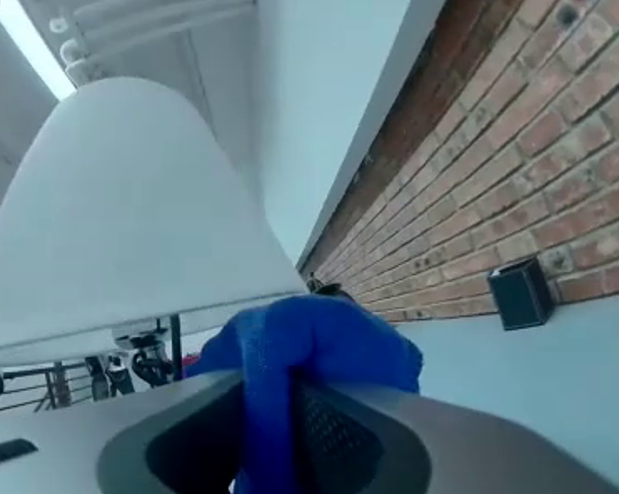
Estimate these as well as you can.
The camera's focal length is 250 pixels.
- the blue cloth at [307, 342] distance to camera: 92mm
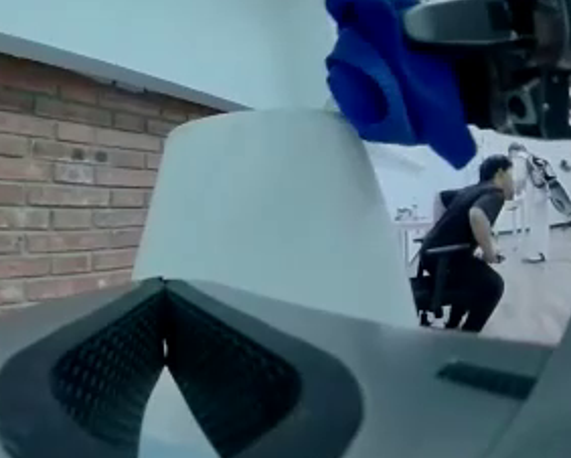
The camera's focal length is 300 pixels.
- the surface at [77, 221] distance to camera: 687mm
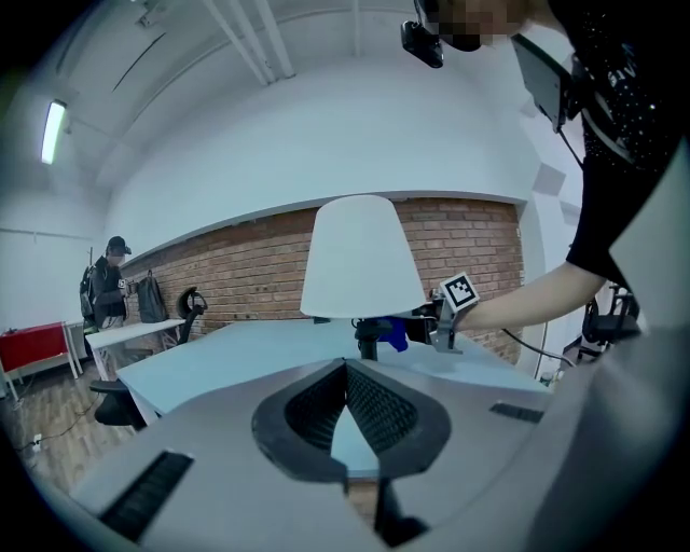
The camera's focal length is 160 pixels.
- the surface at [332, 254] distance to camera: 222mm
